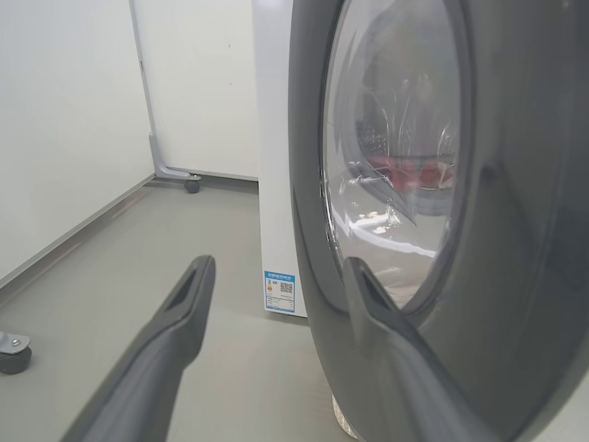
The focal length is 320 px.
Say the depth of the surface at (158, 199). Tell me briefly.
I'd say 119.9 centimetres.

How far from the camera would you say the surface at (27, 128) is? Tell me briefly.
That's 69.4 centimetres.

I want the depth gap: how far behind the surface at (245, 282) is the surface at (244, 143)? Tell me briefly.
Roughly 28.6 centimetres farther from the camera.

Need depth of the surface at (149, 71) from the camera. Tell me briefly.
Looks like 103.3 centimetres.

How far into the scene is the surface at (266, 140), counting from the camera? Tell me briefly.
Depth: 49.6 centimetres.

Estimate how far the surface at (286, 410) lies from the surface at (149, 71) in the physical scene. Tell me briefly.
Best guess: 106.8 centimetres.

